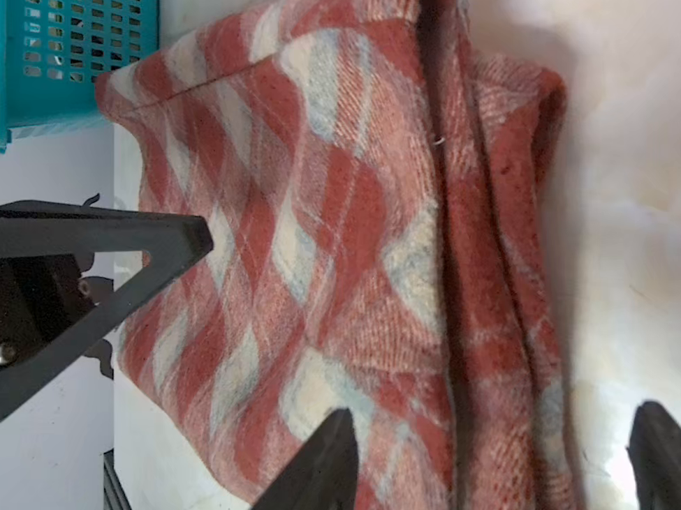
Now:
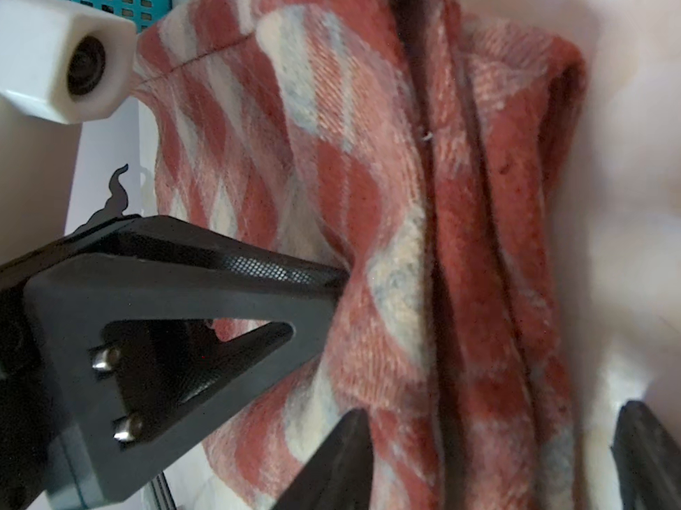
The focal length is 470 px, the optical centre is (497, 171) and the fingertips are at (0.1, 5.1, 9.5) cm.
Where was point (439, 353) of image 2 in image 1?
[450, 322]
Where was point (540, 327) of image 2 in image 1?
[535, 297]
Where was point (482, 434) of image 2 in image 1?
[487, 389]
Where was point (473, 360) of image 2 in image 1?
[481, 326]
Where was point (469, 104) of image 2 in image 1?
[476, 119]
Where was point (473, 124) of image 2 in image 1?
[479, 135]
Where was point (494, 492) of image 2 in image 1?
[499, 434]
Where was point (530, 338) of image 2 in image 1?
[526, 306]
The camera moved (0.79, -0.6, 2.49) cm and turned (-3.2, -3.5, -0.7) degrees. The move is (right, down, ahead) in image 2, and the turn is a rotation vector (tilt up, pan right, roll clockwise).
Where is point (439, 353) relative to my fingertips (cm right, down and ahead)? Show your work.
Same point in image 1: (450, 322)
Lens distortion: small
Corrected for the turn = (450, 322) rotated by (3.2, 3.5, 0.7) degrees = (478, 293)
Shift in y = 293 - 353 = -60 px
Pixels from centre = 293 - 171 = 122 px
Depth = (focal length · move down - pixels from centre · move ahead) / shift = (470 · (-0.6) - 122 · 2.49) / (-60) = (-282 - 303.78) / (-60) = -585.78 / (-60) = 9.8 cm
Right of the camera ≈ -1.2 cm
Down from the camera ≈ 3.5 cm
Offset = (right, down, depth) - fingertips = (-1.2, 3.5, 9.8) - (0.1, 5.1, 9.5) = (-1.3, -1.6, 0.3) cm
Would the fingertips close on that exact spot? maybe
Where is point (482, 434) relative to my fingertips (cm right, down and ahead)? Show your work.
Same point in image 1: (487, 389)
Lens distortion: small
Corrected for the turn = (487, 389) rotated by (3.2, 3.5, 0.7) degrees = (513, 358)
Shift in y = 358 - 434 = -76 px
Pixels from centre = 358 - 171 = 187 px
Depth = (focal length · move down - pixels from centre · move ahead) / shift = (470 · (-0.6) - 187 · 2.49) / (-76) = (-282 - 465.63) / (-76) = -747.63 / (-76) = 9.8 cm
Right of the camera ≈ -0.3 cm
Down from the camera ≈ 5.1 cm
Offset = (right, down, depth) - fingertips = (-0.3, 5.1, 9.8) - (0.1, 5.1, 9.5) = (-0.4, 0.0, 0.3) cm
Would the fingertips close on that exact spot? yes
